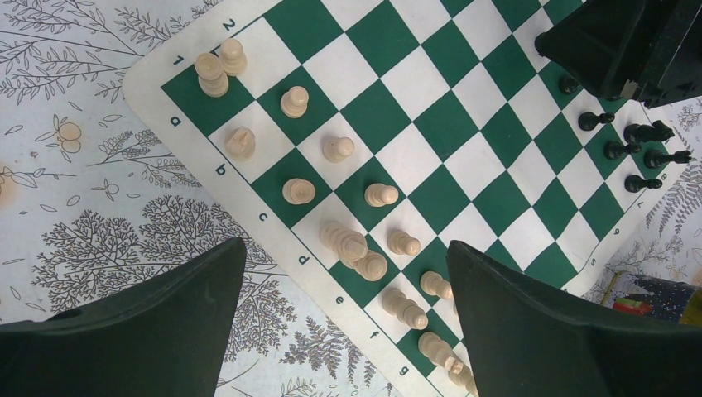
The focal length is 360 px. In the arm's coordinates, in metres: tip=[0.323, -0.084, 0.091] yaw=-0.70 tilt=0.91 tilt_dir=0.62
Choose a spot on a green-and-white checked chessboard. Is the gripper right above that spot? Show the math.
Green-and-white checked chessboard: pixel (427, 78)
Where the gripper would land: (310, 230)
Gap right in the picture ~ 0.081 m
Gap up in the picture ~ 0.105 m
Picture right, in the arm's axes = (cos(yaw), sin(yaw)) = (cos(-0.70), sin(-0.70)) = (0.765, -0.644)
Picture up, in the arm's axes = (-sin(yaw), cos(yaw)) = (0.644, 0.765)
Move = gap right * picture right + gap up * picture up = 0.081 * (0.765, -0.644) + 0.105 * (0.644, 0.765) = (0.130, 0.028) m
Goal = tip + move = (0.323, -0.084) + (0.130, 0.028) = (0.453, -0.056) m
Distance to move = sqrt(0.130**2 + 0.028**2) = 0.133 m
Lined up (within 0.02 m)? 0.133 >= 0.02, so no
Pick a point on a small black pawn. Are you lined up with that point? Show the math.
Small black pawn: pixel (635, 182)
Where the gripper would land: (310, 230)
Gap right in the picture ~ 0.281 m
Gap up in the picture ~ 0.036 m
Picture right, in the arm's axes = (cos(yaw), sin(yaw)) = (cos(-0.70), sin(-0.70)) = (0.765, -0.644)
Picture up, in the arm's axes = (-sin(yaw), cos(yaw)) = (0.644, 0.765)
Move = gap right * picture right + gap up * picture up = 0.281 * (0.765, -0.644) + 0.036 * (0.644, 0.765) = (0.238, -0.153) m
Goal = tip + move = (0.323, -0.084) + (0.238, -0.153) = (0.561, -0.237) m
Distance to move = sqrt(0.238**2 + (-0.153)**2) = 0.283 m
Lined up (within 0.02 m)? 0.283 >= 0.02, so no
